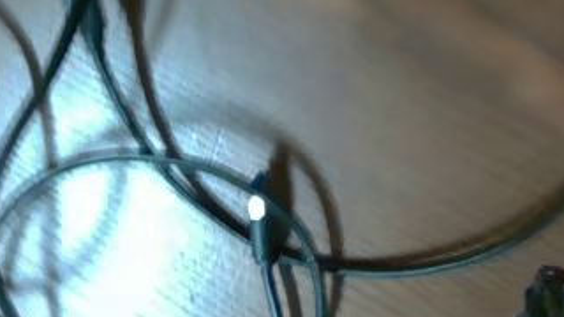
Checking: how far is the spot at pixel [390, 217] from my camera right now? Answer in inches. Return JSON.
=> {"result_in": 8.5}
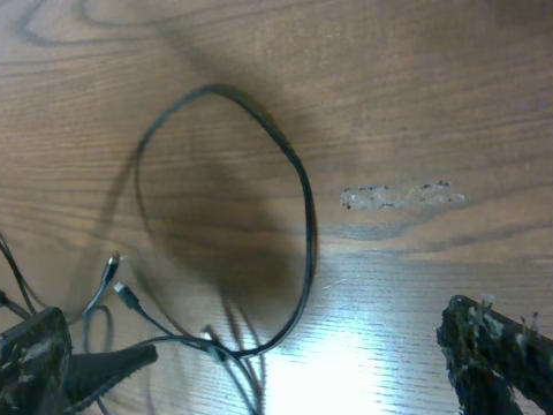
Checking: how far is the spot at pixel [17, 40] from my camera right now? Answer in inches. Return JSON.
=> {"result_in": 15.5}
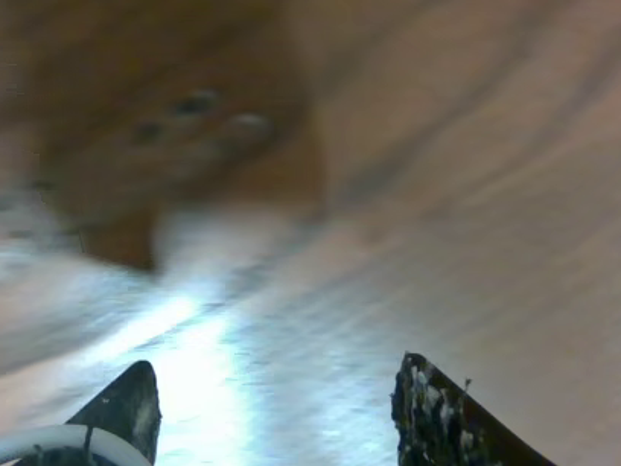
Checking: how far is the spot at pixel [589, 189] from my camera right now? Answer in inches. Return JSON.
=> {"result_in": 5.4}
